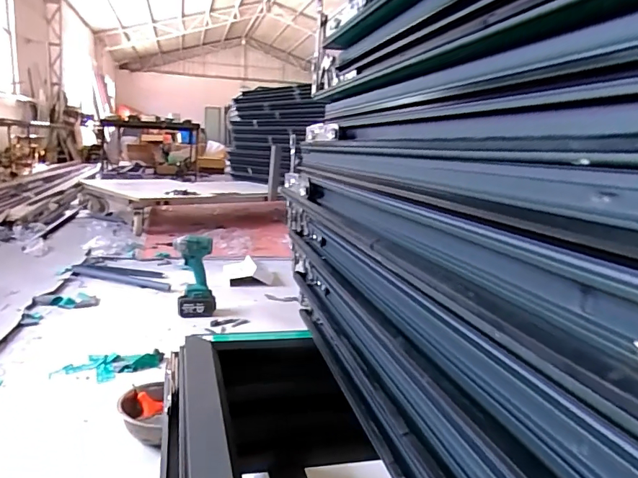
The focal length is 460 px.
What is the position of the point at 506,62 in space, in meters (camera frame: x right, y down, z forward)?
(0.103, -0.098, 0.267)

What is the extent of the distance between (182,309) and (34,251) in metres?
1.209

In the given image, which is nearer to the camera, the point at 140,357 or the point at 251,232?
the point at 140,357

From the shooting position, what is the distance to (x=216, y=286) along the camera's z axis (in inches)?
75.22

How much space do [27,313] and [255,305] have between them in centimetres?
75.7

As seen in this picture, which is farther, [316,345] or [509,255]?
[316,345]

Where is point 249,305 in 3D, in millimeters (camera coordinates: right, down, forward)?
(-258, 244, 1682)

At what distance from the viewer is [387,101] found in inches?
16.76

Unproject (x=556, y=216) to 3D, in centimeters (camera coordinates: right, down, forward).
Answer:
(8.9, -0.9, 18.4)

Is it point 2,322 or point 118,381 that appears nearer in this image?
point 118,381

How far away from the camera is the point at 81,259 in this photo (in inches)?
83.30

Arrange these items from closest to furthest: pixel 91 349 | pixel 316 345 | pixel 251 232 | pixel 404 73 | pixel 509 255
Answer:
pixel 509 255
pixel 404 73
pixel 316 345
pixel 91 349
pixel 251 232

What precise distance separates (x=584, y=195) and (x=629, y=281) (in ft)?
0.117

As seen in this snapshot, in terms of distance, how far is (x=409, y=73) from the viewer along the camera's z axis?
37.1cm

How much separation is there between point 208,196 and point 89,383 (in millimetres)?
1954

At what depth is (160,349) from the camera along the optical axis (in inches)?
46.69

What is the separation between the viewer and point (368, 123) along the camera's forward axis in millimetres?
457

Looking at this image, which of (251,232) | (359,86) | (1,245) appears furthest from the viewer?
(251,232)

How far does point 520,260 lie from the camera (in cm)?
20.2

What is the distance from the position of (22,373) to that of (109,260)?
1102mm

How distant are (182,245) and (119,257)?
0.885 metres

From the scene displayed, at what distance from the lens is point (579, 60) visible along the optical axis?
0.709 feet

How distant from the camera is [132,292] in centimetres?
169.3
